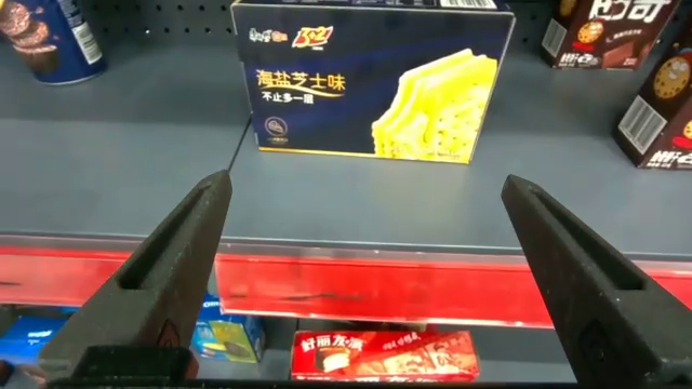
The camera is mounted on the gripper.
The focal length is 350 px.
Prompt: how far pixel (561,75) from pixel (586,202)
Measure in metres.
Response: about 0.207 metres

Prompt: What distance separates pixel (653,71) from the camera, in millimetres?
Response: about 260 millimetres

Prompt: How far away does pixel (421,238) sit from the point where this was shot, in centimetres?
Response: about 22.5 centimetres

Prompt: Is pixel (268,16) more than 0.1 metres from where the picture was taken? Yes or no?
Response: yes

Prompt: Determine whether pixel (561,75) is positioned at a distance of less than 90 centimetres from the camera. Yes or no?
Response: yes

